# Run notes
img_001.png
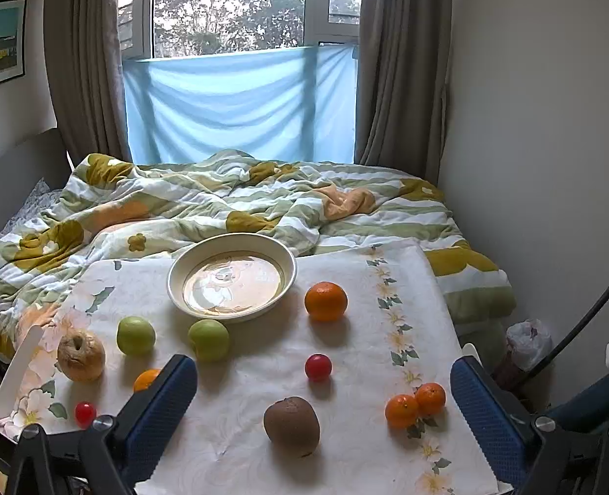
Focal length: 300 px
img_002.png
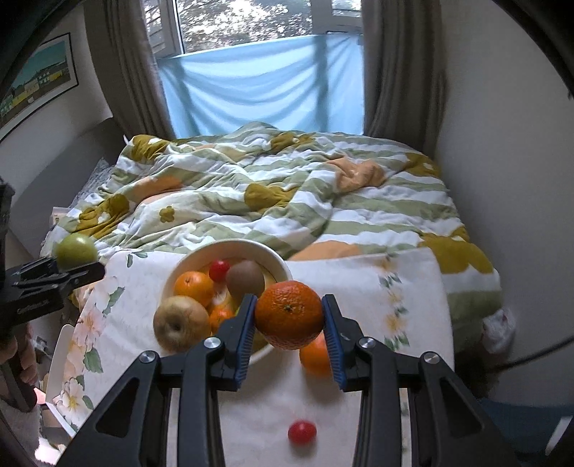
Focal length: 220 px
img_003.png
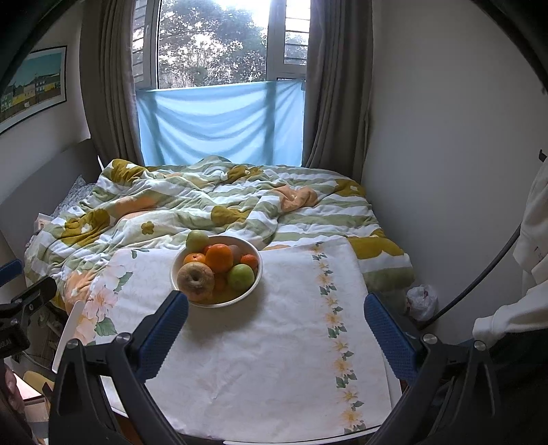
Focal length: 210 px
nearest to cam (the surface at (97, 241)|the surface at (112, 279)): The surface at (112, 279)
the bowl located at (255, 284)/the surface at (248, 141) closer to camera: The bowl located at (255, 284)
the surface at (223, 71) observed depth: 1.15 meters
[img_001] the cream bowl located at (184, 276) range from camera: 0.46 meters
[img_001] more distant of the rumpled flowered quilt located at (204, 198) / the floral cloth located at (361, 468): The rumpled flowered quilt
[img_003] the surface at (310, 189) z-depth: 1.05 meters
